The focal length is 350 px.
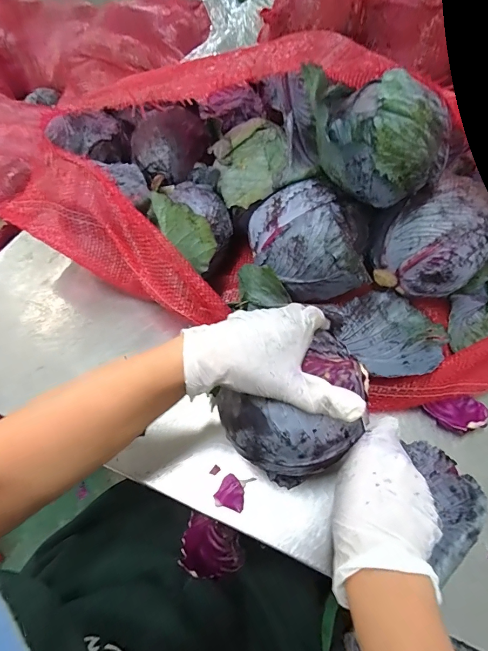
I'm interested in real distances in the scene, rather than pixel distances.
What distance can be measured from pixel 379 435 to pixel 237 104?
53.6 cm

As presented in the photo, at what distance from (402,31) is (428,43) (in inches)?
1.84

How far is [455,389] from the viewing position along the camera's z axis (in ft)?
1.324

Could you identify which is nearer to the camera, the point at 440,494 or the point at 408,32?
the point at 440,494

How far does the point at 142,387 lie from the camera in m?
0.281

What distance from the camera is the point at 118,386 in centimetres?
28.5

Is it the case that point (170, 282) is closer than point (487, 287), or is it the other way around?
point (170, 282)

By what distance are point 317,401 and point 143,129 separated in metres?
0.483

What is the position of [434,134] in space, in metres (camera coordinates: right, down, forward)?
(0.194, -0.195, 0.356)

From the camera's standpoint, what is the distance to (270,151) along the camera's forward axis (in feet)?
1.545

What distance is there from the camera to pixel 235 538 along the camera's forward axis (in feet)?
1.536

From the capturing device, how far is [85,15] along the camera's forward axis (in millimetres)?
1203

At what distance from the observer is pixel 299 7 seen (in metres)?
0.528

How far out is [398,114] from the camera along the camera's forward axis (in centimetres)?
33.8

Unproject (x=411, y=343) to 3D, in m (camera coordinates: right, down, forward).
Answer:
(0.213, 0.023, 0.445)

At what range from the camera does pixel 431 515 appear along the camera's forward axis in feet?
0.868

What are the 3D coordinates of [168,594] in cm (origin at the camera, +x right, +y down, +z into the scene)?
(-8.5, 30.3, 39.4)

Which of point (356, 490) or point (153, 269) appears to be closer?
point (356, 490)

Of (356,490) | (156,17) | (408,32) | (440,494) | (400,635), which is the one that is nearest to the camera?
(400,635)

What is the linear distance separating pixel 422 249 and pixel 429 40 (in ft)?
1.330

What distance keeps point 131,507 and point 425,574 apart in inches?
15.52

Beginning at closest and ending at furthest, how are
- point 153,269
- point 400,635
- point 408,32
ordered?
1. point 400,635
2. point 153,269
3. point 408,32

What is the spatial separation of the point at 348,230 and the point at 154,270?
24.3cm
